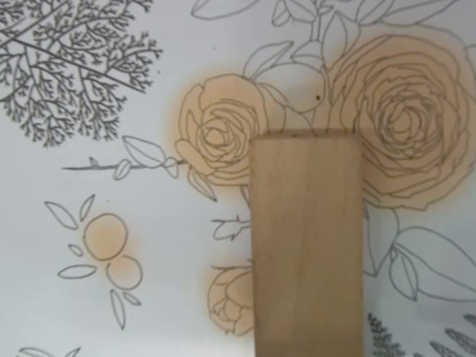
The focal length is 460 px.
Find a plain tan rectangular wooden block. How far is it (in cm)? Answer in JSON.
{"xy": [306, 184], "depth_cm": 10.0}
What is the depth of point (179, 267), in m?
0.121
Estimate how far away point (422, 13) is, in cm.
10.7
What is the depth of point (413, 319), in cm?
11.4
